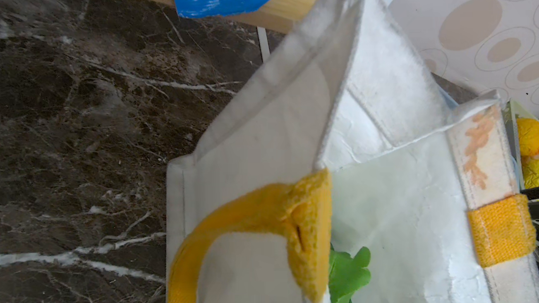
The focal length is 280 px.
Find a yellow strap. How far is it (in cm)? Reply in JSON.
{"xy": [502, 229], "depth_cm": 19.3}
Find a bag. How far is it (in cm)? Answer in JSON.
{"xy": [406, 201], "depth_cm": 22.1}
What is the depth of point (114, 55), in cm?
28.8
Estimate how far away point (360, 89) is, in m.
0.133
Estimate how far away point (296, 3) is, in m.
0.196
